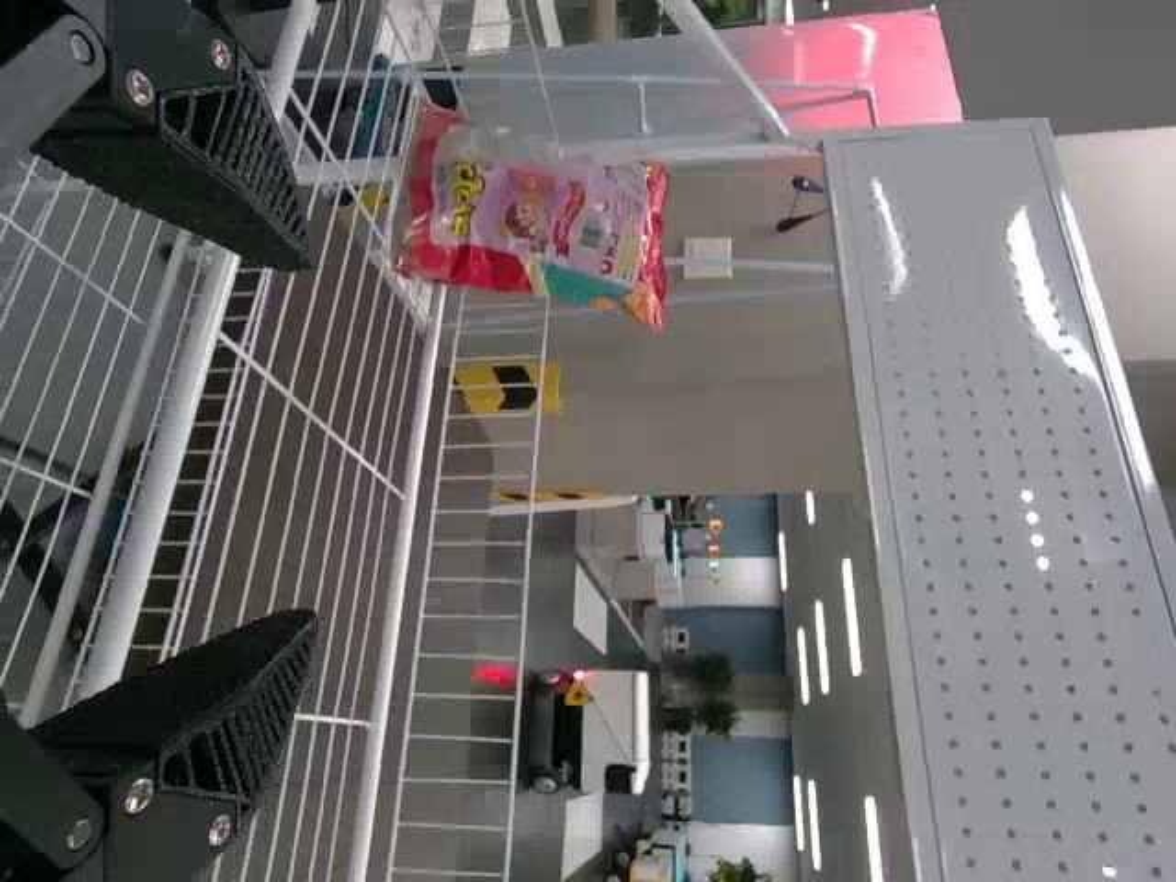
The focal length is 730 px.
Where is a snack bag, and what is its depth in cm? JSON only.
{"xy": [508, 215], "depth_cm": 55.9}
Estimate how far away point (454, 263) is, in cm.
56.6
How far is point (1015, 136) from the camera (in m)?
0.623
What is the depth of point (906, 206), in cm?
60.7
